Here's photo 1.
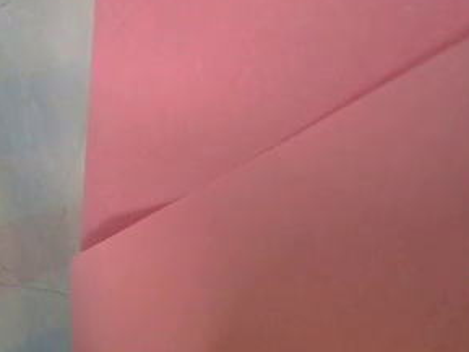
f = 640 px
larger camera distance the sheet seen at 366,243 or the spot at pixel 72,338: The spot at pixel 72,338.
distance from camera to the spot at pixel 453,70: 5.5 cm.
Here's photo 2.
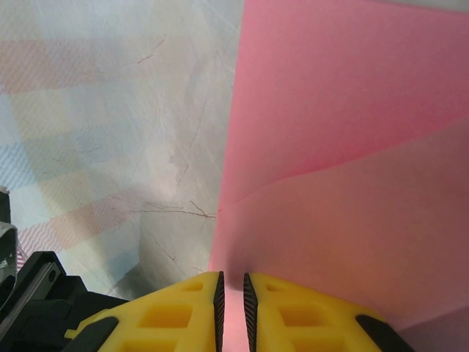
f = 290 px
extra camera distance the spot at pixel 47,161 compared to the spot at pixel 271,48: 14.8 cm.
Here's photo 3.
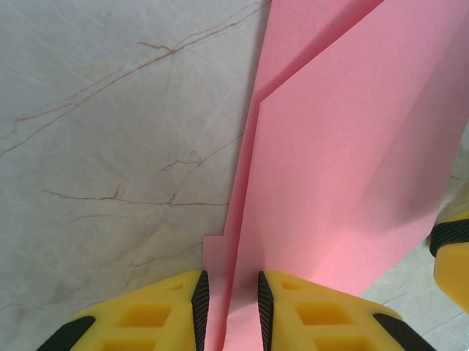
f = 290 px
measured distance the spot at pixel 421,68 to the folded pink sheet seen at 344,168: 4.2 cm.
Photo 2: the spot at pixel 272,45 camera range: 6.0 cm.
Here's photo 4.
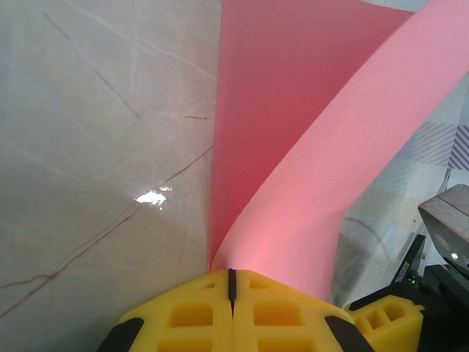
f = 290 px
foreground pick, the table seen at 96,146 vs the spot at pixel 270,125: The table seen at 96,146.
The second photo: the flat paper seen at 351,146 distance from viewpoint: 5.6 cm.
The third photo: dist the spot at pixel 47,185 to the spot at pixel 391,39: 10.5 cm.
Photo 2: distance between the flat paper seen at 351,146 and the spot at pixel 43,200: 28.7 cm.
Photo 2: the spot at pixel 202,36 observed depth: 7.2 cm.
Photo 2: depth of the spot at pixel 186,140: 9.0 cm.
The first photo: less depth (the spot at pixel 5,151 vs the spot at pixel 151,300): The spot at pixel 151,300.
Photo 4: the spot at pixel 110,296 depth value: 6.4 cm.
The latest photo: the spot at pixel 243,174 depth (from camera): 8.4 cm.
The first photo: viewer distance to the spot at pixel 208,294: 8.4 cm.
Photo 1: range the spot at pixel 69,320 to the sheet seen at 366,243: 7.5 cm.
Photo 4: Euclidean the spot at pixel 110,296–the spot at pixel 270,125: 6.0 cm.
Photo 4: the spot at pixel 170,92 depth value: 6.3 cm.
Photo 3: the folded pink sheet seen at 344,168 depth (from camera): 9.7 cm.
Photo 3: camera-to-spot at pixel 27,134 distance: 6.4 cm.
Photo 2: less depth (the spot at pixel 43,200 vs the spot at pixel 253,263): The spot at pixel 253,263.
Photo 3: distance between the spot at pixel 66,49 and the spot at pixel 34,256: 5.2 cm.
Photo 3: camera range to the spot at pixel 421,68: 9.6 cm.
